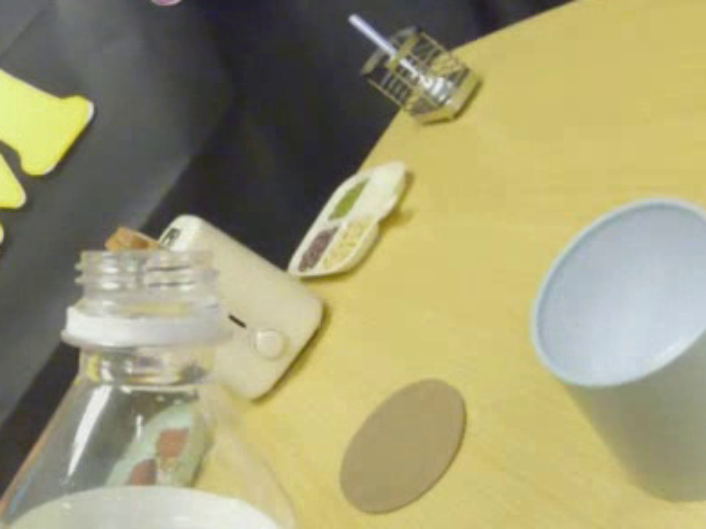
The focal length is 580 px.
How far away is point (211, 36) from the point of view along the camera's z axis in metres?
0.799

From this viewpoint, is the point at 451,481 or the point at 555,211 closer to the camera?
the point at 451,481

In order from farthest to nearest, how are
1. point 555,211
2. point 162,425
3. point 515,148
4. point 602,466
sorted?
point 515,148
point 555,211
point 602,466
point 162,425

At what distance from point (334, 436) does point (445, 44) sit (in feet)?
2.548

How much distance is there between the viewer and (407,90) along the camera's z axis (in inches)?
25.25

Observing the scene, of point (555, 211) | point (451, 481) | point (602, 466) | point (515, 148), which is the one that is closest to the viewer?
point (602, 466)

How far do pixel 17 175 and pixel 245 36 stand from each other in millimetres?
417

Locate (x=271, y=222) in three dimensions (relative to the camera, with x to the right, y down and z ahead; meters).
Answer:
(-0.114, -0.069, 0.820)

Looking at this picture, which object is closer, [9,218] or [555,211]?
[555,211]

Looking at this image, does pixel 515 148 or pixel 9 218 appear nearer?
pixel 515 148

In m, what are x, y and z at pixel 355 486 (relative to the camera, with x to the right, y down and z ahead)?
(0.010, 0.166, 0.362)

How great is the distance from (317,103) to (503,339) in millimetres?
591

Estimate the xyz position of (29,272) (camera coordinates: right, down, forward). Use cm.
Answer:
(-44.0, 0.6, 71.1)

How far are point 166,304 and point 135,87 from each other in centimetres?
77.1

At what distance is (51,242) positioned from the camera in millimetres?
721

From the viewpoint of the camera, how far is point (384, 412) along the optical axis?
40.7cm

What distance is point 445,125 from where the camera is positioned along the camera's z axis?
0.689 metres

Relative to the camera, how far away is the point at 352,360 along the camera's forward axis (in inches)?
19.14

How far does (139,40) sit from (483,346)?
68.9 cm

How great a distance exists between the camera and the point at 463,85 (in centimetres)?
62.3

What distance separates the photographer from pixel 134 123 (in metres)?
0.756

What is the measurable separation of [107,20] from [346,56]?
14.41 inches

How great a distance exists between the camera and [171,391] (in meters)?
0.096
